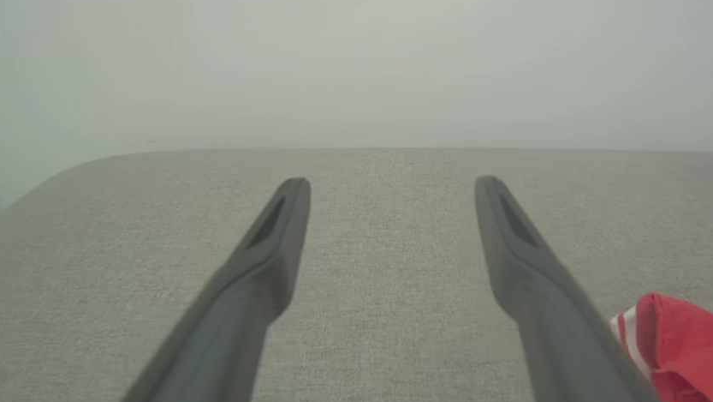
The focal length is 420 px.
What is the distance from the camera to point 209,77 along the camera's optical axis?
63.7 centimetres

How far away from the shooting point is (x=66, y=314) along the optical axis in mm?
299

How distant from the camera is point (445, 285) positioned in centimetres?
29.5

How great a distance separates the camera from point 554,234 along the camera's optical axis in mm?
333

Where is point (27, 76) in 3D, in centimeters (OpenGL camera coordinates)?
(-48.8, 18.6, -65.4)

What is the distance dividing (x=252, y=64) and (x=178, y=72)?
0.112 metres

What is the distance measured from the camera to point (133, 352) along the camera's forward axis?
10.60 inches

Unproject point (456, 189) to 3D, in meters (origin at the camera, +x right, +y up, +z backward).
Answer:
(0.098, 0.012, -0.403)

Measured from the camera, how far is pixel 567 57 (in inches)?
22.91

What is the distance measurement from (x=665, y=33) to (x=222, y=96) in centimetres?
67.8

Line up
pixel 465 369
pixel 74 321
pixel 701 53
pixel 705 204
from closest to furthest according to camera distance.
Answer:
pixel 465 369 < pixel 74 321 < pixel 705 204 < pixel 701 53

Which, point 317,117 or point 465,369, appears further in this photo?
point 317,117

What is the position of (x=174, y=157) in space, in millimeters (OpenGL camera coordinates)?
(-205, 51, -500)

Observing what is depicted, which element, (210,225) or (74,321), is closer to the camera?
(74,321)

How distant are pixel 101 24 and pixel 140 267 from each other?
45.0 centimetres

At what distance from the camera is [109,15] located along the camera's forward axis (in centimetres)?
59.7

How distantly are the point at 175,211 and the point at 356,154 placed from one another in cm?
19.5

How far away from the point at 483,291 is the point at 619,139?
1.742 feet

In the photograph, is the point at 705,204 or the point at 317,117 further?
the point at 317,117

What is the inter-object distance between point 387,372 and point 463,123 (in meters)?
0.484

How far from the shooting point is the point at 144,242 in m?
0.358

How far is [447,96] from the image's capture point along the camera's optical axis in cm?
62.6

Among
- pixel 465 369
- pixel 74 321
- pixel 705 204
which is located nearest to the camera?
pixel 465 369
